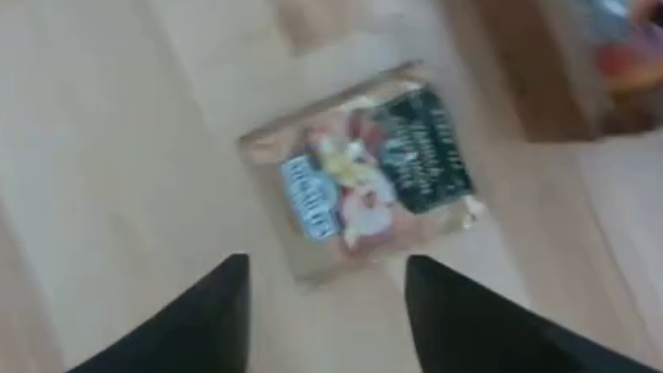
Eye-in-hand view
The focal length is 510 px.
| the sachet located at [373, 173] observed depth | 7.6 inches |
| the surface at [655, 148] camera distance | 7.8 inches |
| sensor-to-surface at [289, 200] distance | 7.7 inches |
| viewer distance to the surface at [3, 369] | 8.1 inches |
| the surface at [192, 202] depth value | 7.9 inches |
